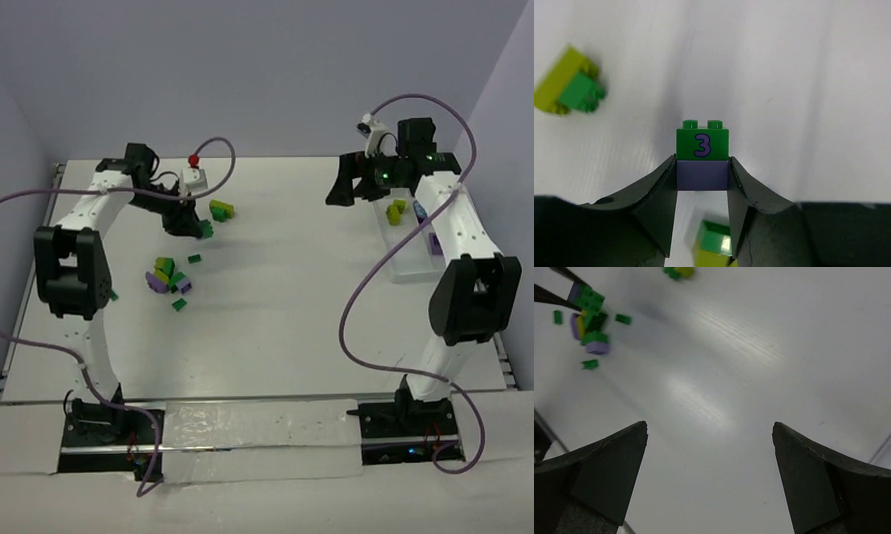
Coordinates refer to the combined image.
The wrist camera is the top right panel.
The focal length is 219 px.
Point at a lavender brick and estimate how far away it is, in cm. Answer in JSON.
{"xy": [702, 175], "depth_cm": 13.1}
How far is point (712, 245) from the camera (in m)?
0.223
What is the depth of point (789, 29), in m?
0.278
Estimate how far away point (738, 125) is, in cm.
26.3
